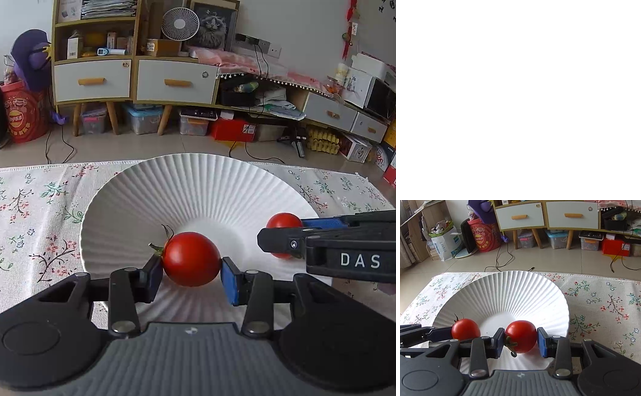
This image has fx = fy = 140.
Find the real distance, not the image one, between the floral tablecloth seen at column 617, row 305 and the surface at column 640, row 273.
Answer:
Close to 80.0 cm.
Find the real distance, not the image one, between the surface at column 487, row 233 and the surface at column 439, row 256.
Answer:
Close to 76.3 cm.
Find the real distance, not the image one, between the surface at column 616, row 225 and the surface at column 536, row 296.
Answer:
Close to 92.0 cm.
